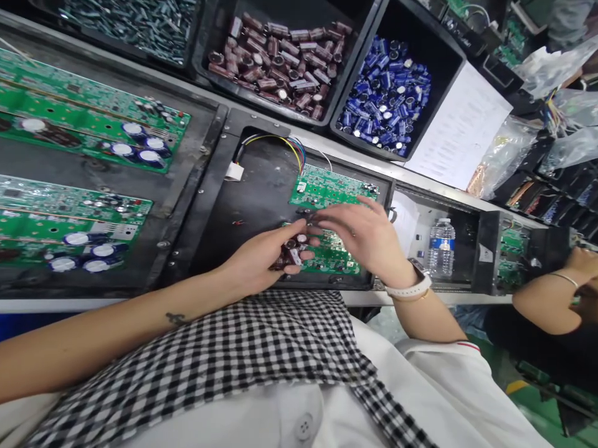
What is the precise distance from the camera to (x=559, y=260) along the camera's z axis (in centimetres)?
46.1

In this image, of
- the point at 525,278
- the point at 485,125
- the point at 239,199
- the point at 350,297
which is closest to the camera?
the point at 239,199

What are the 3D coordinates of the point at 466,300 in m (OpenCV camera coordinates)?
(0.429, 0.264, 0.433)

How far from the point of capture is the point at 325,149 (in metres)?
0.331

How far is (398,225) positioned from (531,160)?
1.490 feet

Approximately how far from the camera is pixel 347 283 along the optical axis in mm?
334

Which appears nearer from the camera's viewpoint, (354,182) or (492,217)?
(354,182)

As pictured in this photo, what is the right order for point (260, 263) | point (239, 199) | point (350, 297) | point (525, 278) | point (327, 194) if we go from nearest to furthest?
point (260, 263) < point (239, 199) < point (327, 194) < point (350, 297) < point (525, 278)

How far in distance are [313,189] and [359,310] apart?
19.74 inches

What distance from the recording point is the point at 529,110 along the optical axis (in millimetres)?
381

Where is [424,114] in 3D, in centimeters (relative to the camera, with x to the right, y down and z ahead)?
(23.5, -27.3, 32.6)

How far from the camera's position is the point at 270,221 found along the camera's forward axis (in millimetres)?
312

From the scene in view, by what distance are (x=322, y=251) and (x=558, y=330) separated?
58.6 centimetres

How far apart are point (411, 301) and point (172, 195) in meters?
0.325

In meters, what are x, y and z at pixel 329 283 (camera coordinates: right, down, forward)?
(0.052, 0.132, 0.324)

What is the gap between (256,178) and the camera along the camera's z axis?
0.307 meters

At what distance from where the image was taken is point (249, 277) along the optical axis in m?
0.214

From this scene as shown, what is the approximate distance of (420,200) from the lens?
1.765ft

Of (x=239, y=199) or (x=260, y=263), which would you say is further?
(x=239, y=199)

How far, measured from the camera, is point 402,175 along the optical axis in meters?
0.378

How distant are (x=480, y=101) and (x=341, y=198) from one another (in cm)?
47.4

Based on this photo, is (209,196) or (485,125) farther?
(485,125)

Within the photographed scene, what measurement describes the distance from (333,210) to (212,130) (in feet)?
0.606
